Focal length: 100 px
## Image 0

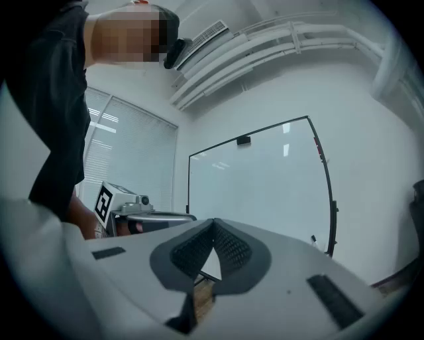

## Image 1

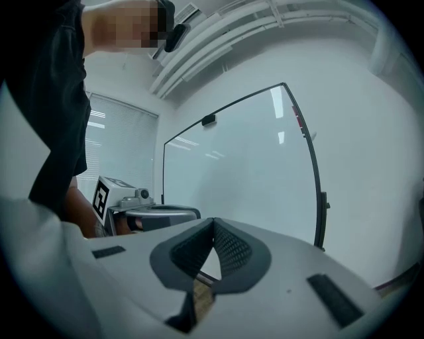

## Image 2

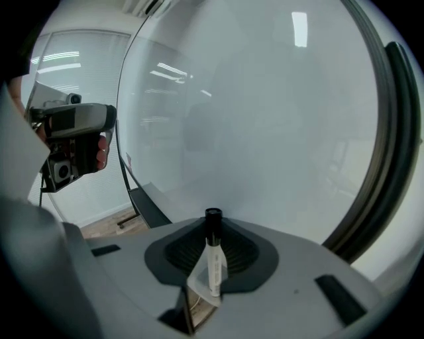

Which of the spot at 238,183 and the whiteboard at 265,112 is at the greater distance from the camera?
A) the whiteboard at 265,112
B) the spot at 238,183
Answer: B
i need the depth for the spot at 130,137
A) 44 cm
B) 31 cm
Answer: B
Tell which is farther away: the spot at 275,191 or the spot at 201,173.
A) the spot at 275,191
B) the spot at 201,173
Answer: B
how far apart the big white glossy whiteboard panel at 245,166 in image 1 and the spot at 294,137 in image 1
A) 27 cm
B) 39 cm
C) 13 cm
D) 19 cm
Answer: A
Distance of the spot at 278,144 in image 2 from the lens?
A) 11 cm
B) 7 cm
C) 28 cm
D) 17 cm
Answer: B
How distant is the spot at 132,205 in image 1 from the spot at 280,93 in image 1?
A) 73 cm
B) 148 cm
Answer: A
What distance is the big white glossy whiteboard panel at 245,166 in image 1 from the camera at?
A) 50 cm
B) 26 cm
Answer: A
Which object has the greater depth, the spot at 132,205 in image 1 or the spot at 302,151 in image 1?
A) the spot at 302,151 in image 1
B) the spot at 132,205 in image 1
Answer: A
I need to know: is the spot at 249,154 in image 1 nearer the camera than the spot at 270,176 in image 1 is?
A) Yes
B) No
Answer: B
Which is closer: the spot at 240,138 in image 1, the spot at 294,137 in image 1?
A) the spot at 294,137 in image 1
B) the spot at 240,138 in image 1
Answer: A
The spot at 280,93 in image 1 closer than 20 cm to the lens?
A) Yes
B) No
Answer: B
